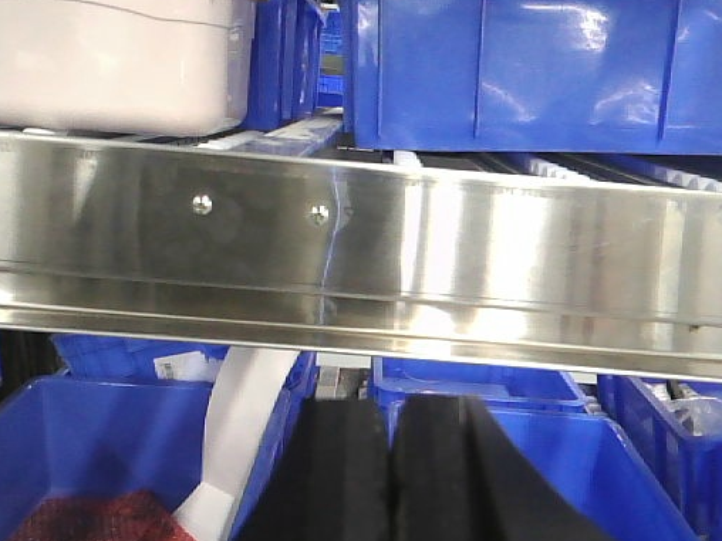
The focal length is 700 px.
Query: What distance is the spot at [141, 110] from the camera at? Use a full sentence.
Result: In this image, the depth of the spot at [141, 110] is roughly 56.2 cm.
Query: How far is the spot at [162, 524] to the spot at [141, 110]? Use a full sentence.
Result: The estimated distance from the spot at [141, 110] to the spot at [162, 524] is 54.8 cm.
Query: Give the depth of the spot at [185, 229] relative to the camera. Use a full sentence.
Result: The camera is separated from the spot at [185, 229] by 33.9 cm.
